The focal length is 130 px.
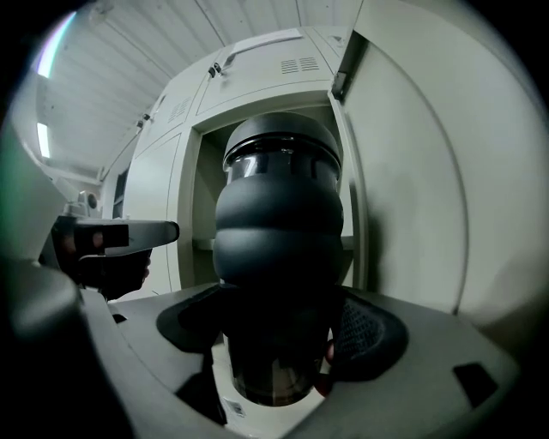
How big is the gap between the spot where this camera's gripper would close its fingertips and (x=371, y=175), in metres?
0.15

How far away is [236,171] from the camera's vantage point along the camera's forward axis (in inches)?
3.52

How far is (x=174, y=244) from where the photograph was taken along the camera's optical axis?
0.17 meters

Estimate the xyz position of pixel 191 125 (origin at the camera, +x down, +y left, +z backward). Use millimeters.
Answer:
(-185, 166, -195)

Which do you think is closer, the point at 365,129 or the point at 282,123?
the point at 282,123

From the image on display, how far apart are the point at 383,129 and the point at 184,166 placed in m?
0.28

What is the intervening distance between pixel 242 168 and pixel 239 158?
1.0 centimetres

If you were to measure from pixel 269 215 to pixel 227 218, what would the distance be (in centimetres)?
2.8

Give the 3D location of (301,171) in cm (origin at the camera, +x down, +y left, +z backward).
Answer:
(-3.1, -1.6, -7.9)

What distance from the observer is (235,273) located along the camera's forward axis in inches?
2.88

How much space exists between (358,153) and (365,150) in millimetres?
13

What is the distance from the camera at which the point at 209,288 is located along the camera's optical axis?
0.08 m

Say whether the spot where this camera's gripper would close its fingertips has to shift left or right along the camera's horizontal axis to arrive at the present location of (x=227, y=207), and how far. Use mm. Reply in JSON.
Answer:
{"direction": "left", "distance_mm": 24}

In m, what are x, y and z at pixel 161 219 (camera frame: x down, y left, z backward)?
(-0.001, 0.206, -0.189)

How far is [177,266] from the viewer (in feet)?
0.56

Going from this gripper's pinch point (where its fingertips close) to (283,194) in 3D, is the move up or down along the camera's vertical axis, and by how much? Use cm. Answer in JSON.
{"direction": "up", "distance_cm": 6.7}

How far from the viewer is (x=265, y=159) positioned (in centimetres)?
7.9

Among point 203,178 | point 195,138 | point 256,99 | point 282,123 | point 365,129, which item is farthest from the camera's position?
point 203,178

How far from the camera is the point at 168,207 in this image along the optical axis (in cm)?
18.6

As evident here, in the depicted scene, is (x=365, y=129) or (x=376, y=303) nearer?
(x=376, y=303)

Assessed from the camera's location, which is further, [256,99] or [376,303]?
[256,99]

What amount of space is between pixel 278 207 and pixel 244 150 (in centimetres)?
5.2

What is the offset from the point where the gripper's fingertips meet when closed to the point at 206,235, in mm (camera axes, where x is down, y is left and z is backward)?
(-20, 141, -147)

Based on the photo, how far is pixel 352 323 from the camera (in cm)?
6.1

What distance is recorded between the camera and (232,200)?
0.08 m

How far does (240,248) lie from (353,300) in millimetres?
78

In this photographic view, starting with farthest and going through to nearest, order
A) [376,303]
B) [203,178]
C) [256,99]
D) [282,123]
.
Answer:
[203,178] → [256,99] → [282,123] → [376,303]
